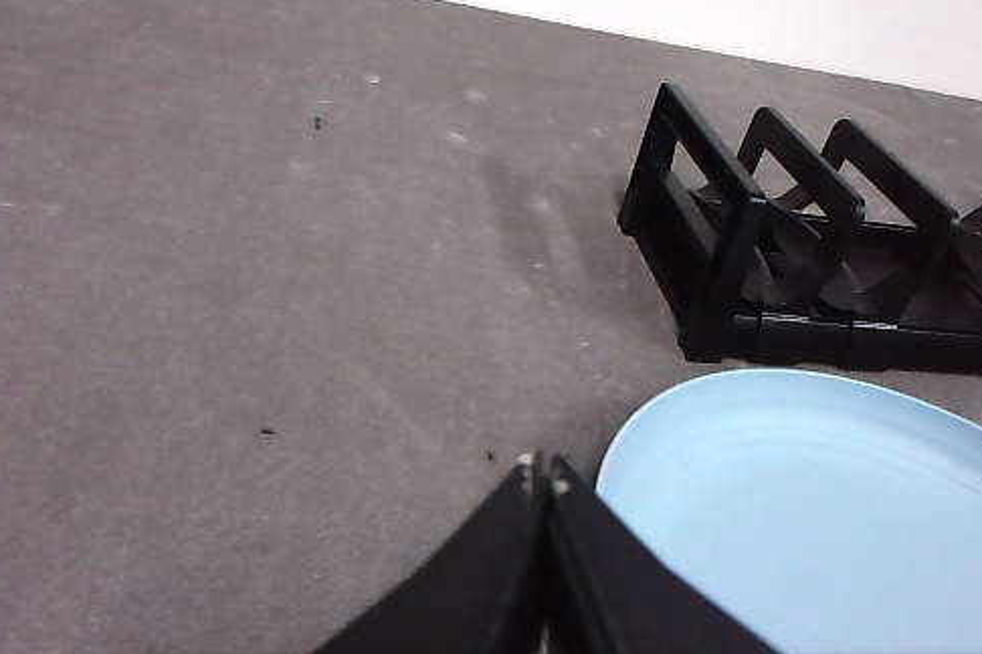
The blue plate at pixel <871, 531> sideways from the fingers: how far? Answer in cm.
With respect to the gripper tips, the lateral displacement of the blue plate at pixel <871, 531> is 11.5 centimetres to the right.

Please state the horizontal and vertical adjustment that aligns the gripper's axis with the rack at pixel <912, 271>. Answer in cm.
To line the gripper up with the rack at pixel <912, 271> in its own frame, it should move 16.2 centimetres to the right and 5.7 centimetres down.

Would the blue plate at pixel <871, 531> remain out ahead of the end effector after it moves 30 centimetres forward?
no

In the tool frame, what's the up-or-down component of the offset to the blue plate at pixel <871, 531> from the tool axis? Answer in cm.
The up/down move of the end effector in its own frame that lines it up with the blue plate at pixel <871, 531> is 11.6 centimetres down.

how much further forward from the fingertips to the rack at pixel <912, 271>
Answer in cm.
The approach-axis offset between the TCP and the rack at pixel <912, 271> is 26.8 centimetres.

